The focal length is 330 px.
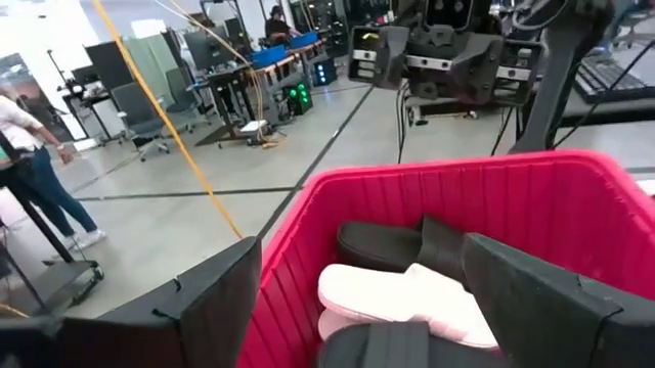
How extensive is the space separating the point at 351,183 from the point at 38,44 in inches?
251.21

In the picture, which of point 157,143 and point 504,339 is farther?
point 157,143

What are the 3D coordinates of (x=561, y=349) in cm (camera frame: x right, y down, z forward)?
(4.7, 3.3, 6.7)

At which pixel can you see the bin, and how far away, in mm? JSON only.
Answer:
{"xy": [430, 192], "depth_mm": 546}

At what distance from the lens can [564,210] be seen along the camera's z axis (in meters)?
0.49

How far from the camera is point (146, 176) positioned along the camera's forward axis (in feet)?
14.00

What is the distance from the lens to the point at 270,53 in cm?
473.4

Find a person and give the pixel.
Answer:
[31, 174]

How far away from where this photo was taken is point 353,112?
15.146 ft

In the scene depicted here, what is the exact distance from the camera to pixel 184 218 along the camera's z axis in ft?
9.86

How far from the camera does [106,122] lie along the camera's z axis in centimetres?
547.4

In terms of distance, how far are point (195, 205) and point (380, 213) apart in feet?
9.67

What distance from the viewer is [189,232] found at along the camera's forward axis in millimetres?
2764

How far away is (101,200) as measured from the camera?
152.18 inches

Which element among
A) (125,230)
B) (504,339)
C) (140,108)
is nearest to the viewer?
(504,339)

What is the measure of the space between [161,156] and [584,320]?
544.2 cm

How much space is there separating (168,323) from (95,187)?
17.227 ft

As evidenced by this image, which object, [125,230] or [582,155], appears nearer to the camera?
[582,155]

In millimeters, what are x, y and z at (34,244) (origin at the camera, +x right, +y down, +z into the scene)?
(-2616, 508, 2897)
